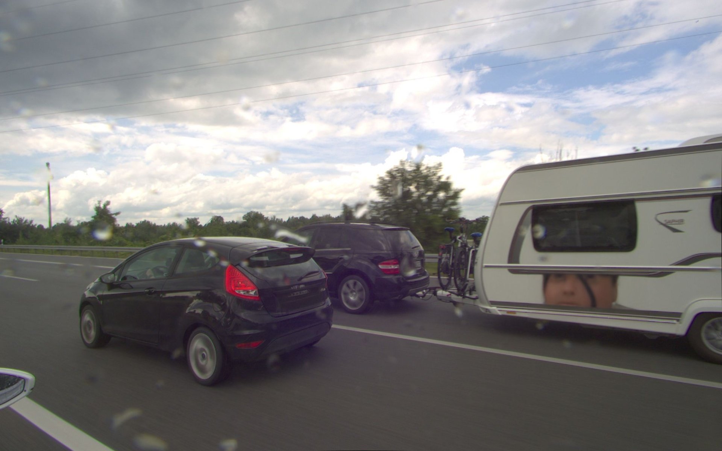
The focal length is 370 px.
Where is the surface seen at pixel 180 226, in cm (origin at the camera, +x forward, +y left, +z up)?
(3528, 1729, 60)

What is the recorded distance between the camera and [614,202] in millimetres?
4749

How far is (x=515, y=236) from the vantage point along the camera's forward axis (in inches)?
257

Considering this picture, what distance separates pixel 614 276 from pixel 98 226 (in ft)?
168

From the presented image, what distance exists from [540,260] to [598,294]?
0.80m

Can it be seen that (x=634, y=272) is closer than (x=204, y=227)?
Yes

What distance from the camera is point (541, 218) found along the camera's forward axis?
513 cm

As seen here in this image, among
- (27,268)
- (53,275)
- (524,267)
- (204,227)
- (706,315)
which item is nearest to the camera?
(706,315)

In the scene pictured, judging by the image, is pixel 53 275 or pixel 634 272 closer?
pixel 634 272

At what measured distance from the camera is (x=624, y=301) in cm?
469

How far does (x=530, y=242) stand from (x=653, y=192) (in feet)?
5.00

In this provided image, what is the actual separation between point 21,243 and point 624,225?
201ft

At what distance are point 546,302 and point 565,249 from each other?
75 cm

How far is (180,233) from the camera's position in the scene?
116 feet

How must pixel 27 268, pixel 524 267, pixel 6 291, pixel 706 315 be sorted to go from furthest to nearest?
1. pixel 27 268
2. pixel 6 291
3. pixel 524 267
4. pixel 706 315

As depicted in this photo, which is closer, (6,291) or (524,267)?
(524,267)

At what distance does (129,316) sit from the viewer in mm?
4539

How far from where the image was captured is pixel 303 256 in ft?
10.3

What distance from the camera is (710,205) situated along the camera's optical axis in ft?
13.9

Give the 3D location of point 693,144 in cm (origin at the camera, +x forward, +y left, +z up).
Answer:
(446, -400, 102)

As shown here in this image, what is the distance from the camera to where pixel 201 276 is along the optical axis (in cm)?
425

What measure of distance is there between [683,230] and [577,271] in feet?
3.96

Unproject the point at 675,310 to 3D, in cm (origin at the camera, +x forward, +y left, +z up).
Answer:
(442, -377, -90)
